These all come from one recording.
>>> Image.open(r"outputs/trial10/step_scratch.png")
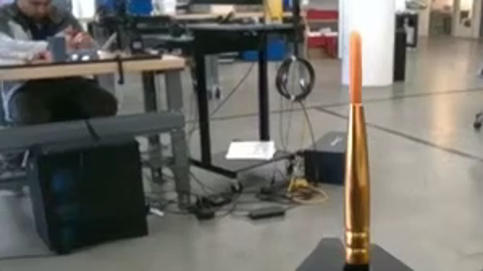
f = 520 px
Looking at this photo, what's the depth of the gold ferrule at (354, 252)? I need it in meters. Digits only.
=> 0.09
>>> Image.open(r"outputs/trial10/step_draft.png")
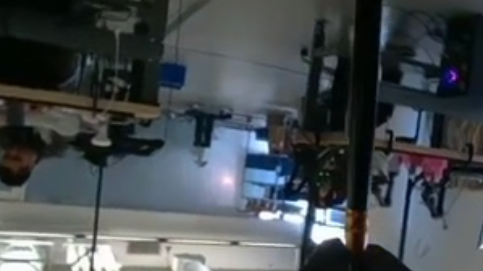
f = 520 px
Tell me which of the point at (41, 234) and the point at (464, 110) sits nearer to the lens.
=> point at (464, 110)
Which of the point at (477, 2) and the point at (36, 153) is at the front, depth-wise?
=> point at (477, 2)
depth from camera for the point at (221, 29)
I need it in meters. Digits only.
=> 3.88
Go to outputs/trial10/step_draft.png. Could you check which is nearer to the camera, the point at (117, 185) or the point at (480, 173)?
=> point at (480, 173)
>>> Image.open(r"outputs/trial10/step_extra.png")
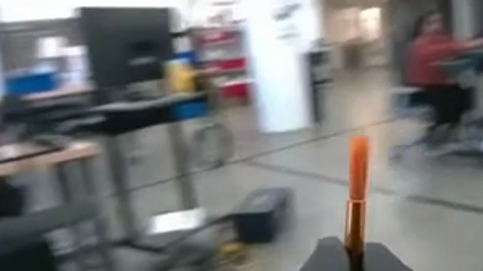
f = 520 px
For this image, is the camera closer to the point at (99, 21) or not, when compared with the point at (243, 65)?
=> Yes.
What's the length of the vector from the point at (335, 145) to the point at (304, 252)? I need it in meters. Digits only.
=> 2.46
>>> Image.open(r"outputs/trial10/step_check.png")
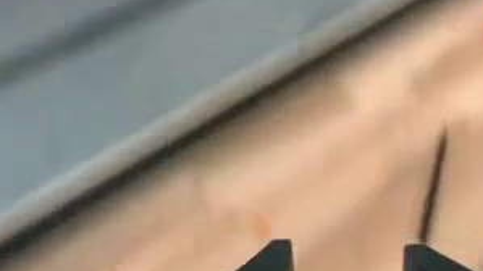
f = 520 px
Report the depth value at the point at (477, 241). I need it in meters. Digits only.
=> 0.40
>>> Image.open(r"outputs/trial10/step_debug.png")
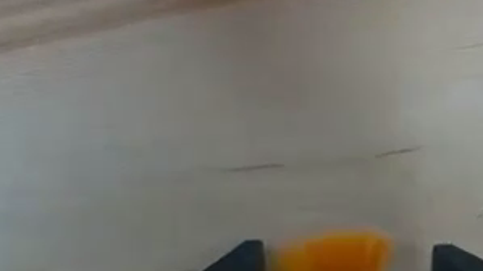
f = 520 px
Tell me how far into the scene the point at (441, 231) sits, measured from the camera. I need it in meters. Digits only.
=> 0.09
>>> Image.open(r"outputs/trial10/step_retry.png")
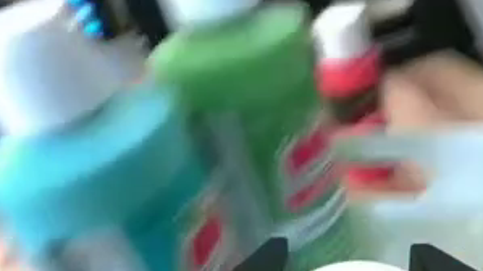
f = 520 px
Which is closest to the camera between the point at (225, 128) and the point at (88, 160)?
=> point at (88, 160)
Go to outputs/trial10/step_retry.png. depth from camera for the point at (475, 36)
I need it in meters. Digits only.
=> 0.39
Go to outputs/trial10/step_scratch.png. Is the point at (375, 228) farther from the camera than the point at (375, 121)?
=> No.
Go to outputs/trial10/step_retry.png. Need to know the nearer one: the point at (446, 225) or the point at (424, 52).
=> point at (446, 225)
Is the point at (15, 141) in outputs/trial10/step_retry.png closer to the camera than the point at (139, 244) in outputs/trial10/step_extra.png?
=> Yes.
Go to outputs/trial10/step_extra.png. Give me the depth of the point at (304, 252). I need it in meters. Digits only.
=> 2.96
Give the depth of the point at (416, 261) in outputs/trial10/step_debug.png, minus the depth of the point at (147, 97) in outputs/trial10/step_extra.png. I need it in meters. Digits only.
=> -3.00
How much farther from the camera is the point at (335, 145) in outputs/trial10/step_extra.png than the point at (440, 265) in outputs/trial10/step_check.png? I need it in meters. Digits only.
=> 5.19
